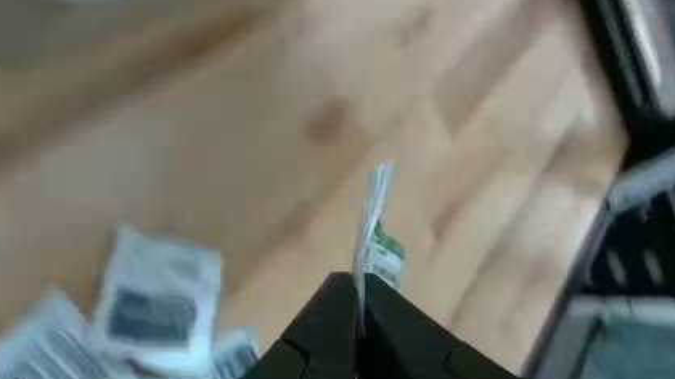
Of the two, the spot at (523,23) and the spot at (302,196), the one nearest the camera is the spot at (302,196).
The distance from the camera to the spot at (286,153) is 27.6 cm.
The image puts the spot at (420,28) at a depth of 37.1 cm.
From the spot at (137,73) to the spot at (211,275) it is 9.6 cm.
